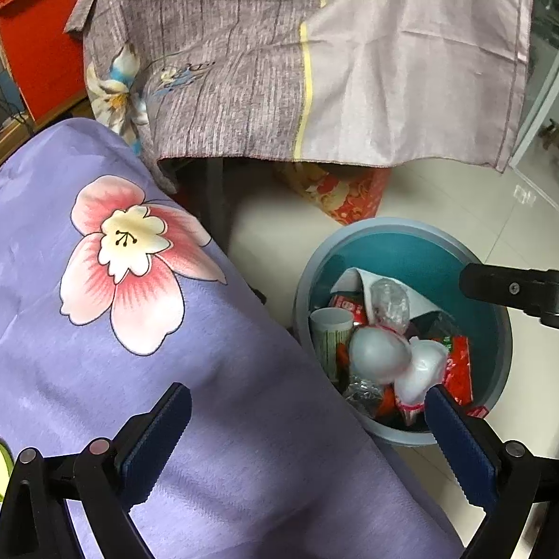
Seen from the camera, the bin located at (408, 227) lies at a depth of 0.303 m.
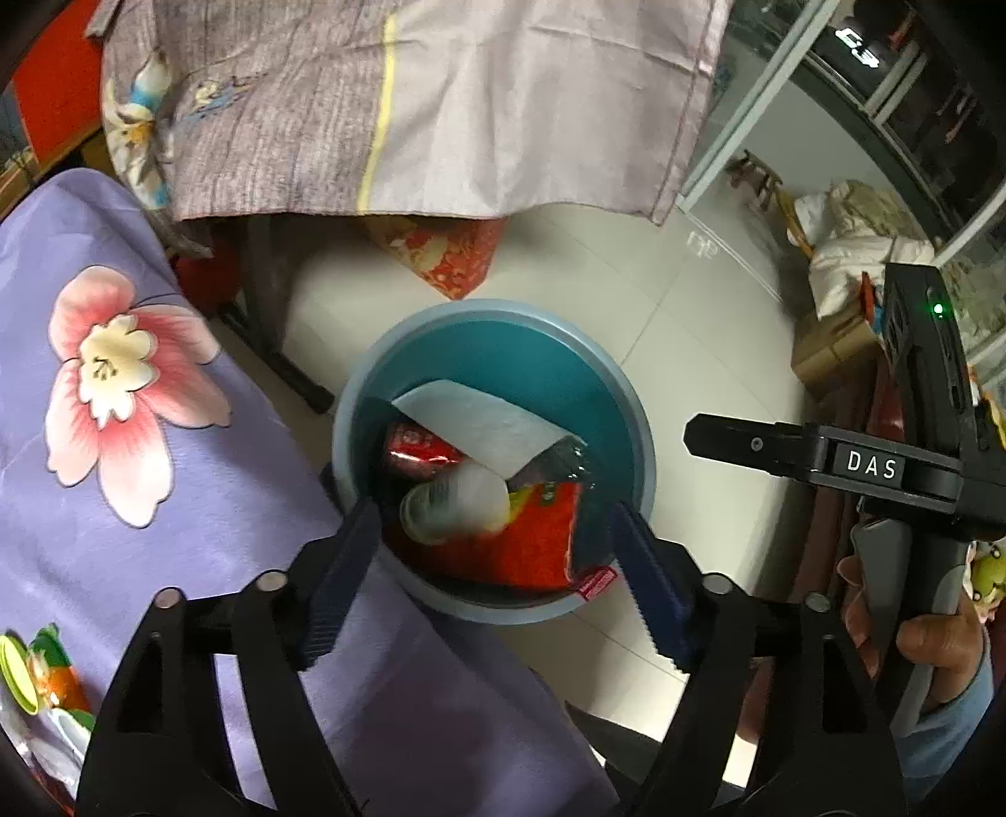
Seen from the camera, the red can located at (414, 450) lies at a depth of 0.314 m.
